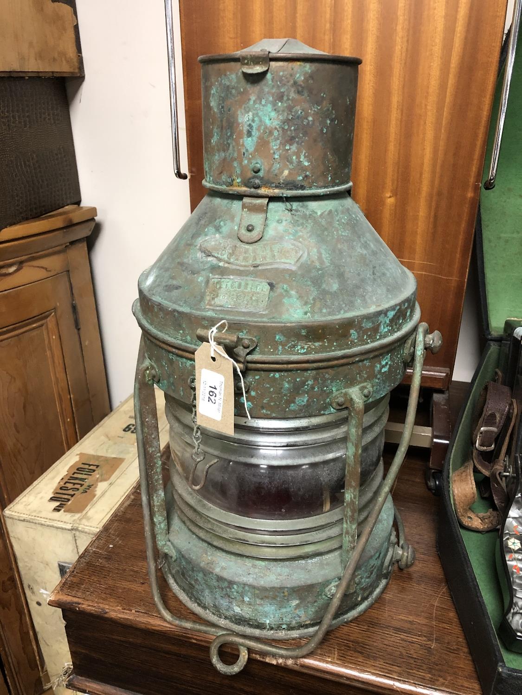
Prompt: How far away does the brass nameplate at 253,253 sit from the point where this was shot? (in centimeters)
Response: 69.4

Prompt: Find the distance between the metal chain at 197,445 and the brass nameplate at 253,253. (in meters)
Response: 0.185

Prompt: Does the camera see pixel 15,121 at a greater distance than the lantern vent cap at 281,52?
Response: yes

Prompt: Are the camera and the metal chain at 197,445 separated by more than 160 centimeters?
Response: no

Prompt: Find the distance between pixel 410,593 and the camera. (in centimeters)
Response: 83.2

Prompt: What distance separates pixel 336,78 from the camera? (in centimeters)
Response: 68.6

